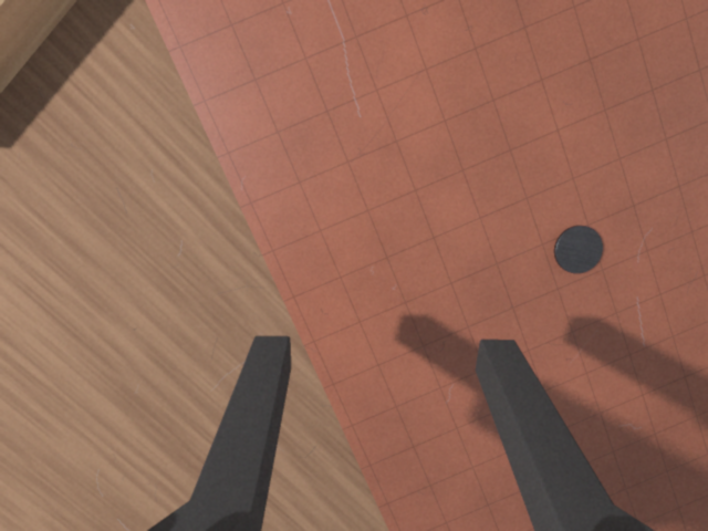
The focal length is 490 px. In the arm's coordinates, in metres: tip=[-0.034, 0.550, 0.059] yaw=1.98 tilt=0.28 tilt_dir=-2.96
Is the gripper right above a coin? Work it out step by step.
Coin: at (578, 249)
Spot straight below the gripper: (363, 300)
Error right in the picture ≈ 0.083 m
Error up in the picture ≈ 0.022 m
Picture right, in the arm's axes = (cos(yaw), sin(yaw)) = (cos(1.98), sin(1.98)) = (-0.398, 0.917)
Picture up, in the arm's axes = (-sin(yaw), cos(yaw)) = (-0.917, -0.398)
Move = error right · picture right + error up · picture up = 0.083 · (-0.398, 0.917) + 0.022 · (-0.917, -0.398) = (-0.053, 0.067) m
New position = tip + move = (-0.034, 0.550) + (-0.053, 0.067) = (-0.087, 0.617) m
Length of the move = √((-0.053)² + 0.067²) = 0.085 m
Lined up (within 0.02 m)? 0.085 ≥ 0.02, so no
